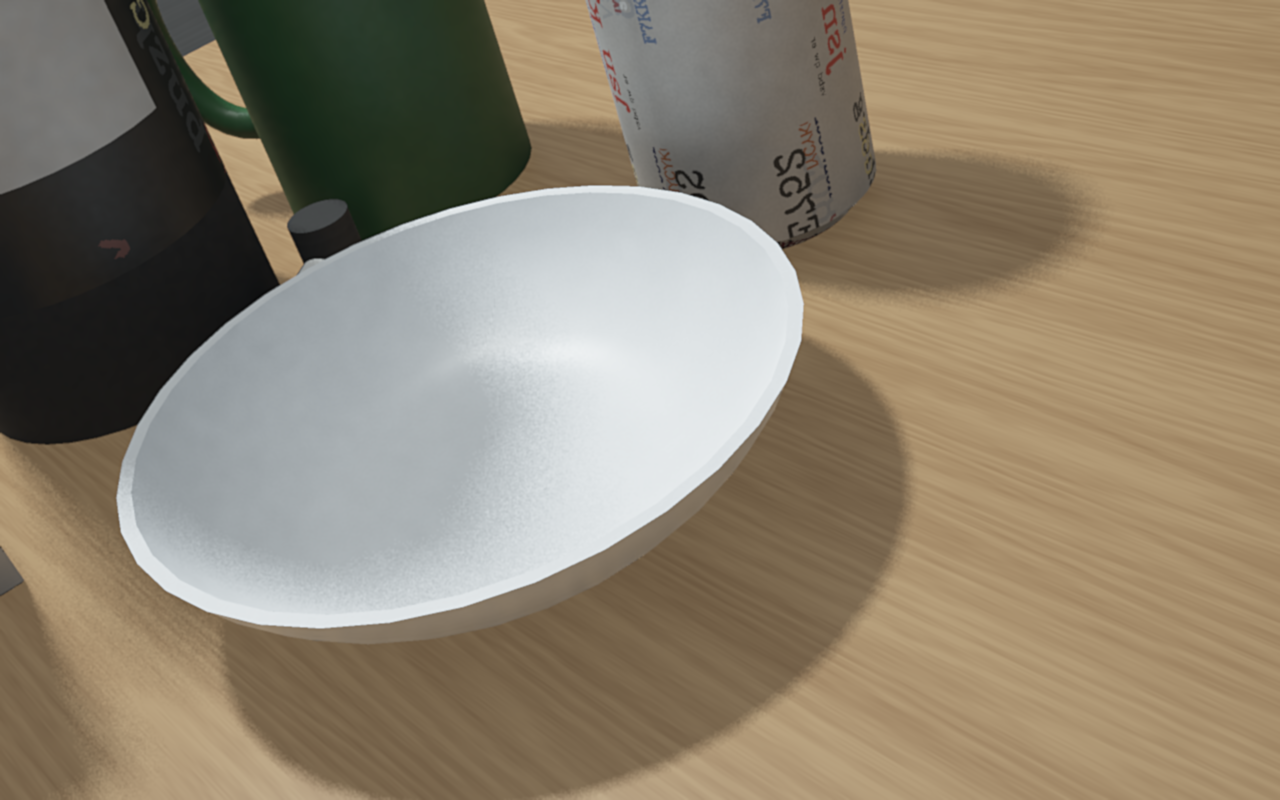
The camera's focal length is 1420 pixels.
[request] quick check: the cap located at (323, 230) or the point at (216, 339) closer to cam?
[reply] the point at (216, 339)
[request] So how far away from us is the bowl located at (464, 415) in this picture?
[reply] approx. 33.1 cm
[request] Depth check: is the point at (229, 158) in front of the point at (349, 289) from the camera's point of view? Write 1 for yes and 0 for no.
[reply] 0
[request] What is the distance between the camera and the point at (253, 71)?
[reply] approx. 39.7 cm
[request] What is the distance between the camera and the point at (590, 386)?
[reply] approx. 32.7 cm
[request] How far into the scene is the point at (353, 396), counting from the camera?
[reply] approx. 33.8 cm
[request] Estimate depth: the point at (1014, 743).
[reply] approx. 22.5 cm
